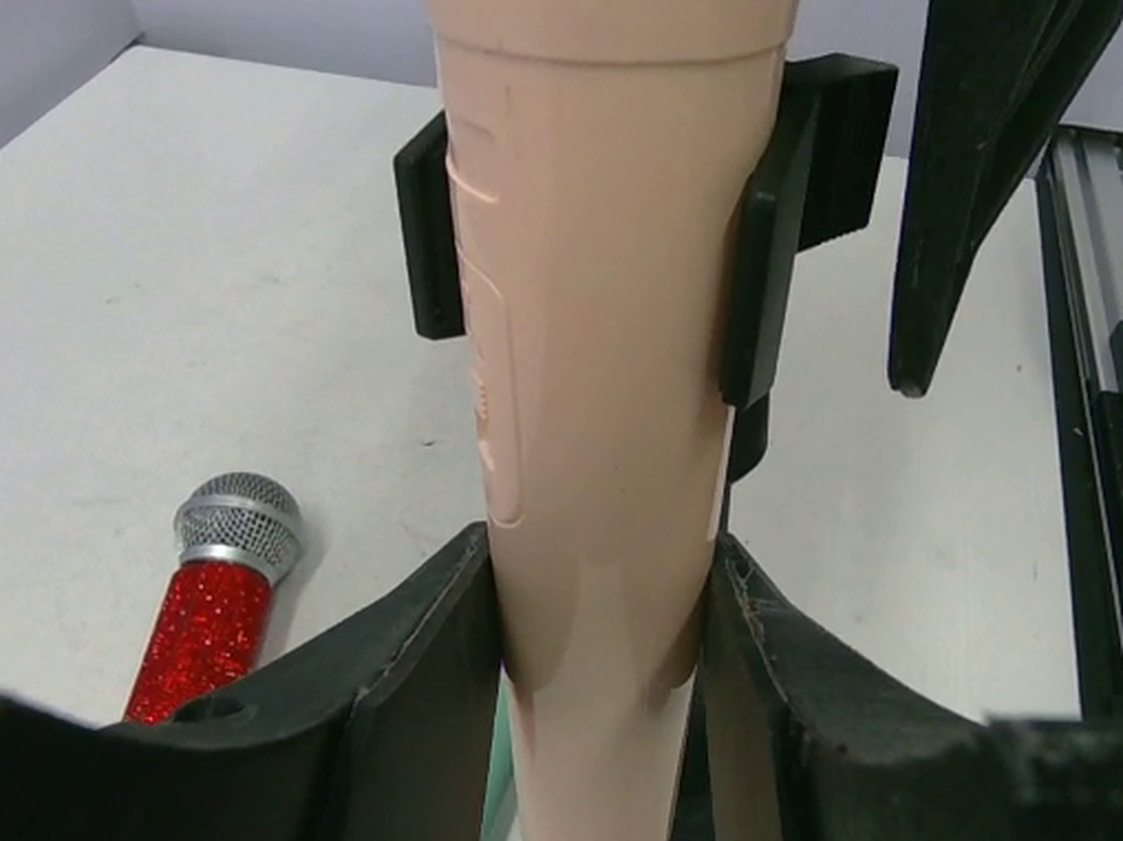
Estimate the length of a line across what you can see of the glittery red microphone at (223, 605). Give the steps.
True size ≈ 3.8 cm
Edges: (168, 591), (266, 616)
Size in pixels = sqrt((266 - 168)^2 + (616 - 591)^2) = 101 px
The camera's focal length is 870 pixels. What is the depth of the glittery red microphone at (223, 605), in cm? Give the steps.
Distance = focal length * true size / size in pixels = 870 * 3.8 / 101 = 32.7 cm
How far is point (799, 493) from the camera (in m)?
0.422
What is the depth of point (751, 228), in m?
0.089
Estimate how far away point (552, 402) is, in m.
0.100
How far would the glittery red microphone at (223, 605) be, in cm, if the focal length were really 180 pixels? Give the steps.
Distance = focal length * true size / size in pixels = 180 * 3.8 / 101 = 6.8 cm
